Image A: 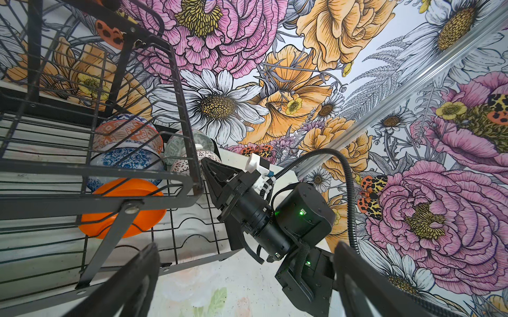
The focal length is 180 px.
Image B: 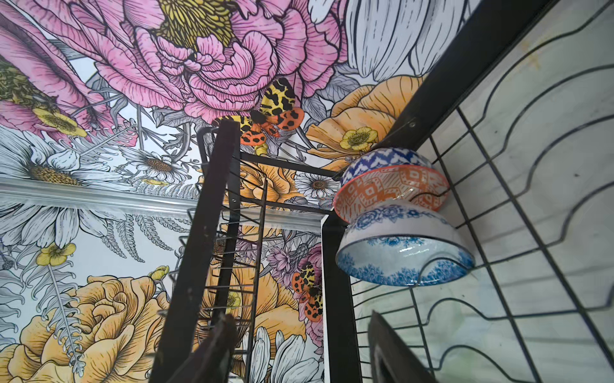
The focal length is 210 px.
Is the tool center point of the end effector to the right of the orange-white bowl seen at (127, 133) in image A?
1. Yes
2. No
1
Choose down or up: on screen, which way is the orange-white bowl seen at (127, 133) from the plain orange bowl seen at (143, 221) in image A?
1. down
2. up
2
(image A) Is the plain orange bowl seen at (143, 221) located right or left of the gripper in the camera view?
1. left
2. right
1
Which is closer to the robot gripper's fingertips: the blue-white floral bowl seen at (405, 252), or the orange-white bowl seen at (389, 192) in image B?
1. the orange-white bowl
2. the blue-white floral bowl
1
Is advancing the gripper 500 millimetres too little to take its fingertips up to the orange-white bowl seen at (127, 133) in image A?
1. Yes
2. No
2
